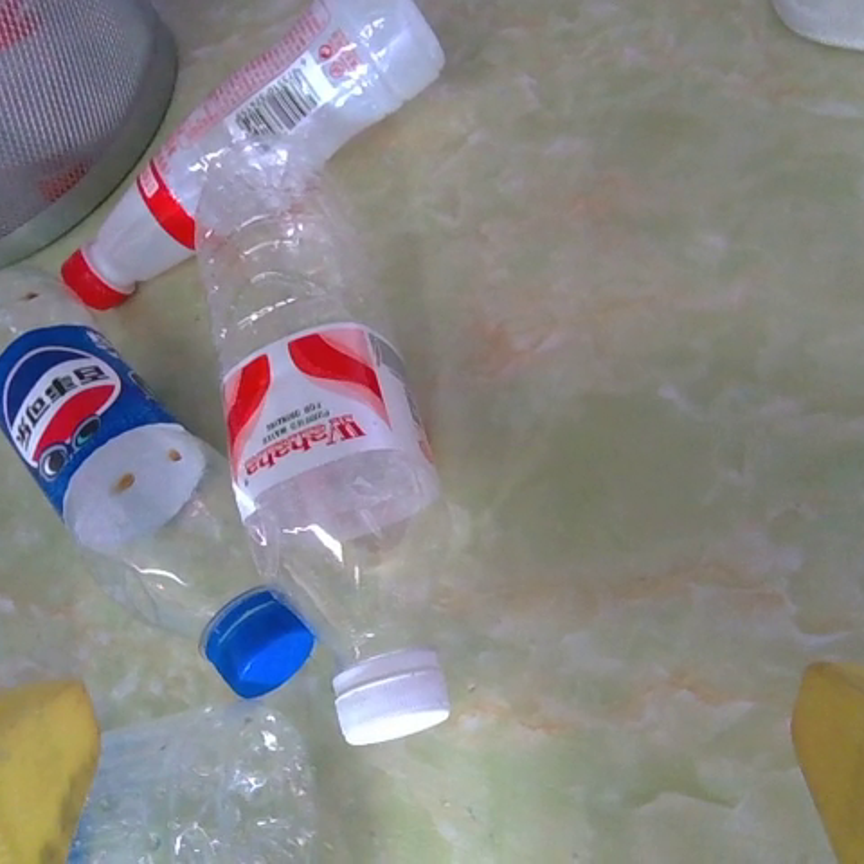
**Question:** How wide does the hand have to open to take the white cap?
**Answer:** 3.1cm

**Question:** Can you estimate how wide the red-label bottle actually is?
**Answer:** 6.2cm

